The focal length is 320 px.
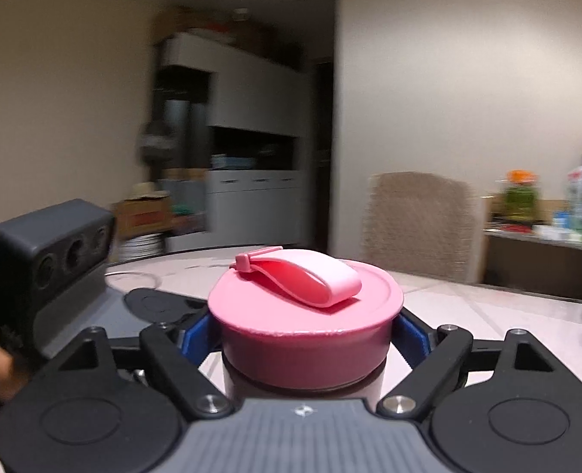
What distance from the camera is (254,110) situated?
264.9 centimetres

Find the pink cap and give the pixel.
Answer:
(304, 324)

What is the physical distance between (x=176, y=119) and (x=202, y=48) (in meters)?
0.622

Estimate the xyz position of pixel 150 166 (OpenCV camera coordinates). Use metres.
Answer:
(-1.122, -0.555, 2.335)

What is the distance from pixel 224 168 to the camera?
8.625ft

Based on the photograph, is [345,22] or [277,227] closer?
[345,22]

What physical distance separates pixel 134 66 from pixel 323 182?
2146 millimetres

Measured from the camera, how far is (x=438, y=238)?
1125 millimetres

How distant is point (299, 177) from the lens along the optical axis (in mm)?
3266

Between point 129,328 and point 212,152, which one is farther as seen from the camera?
point 212,152

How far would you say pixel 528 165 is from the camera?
38.52 inches

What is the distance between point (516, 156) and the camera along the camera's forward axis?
1.005 metres

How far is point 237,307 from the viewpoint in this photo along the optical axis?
0.119 m

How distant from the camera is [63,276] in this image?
0.136 m

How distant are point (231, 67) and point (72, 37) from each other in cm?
134.3

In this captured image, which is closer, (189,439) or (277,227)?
(189,439)

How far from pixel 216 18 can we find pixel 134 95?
0.978 meters

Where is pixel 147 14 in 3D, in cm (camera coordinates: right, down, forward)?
(-118.2, -178.4, 193.0)
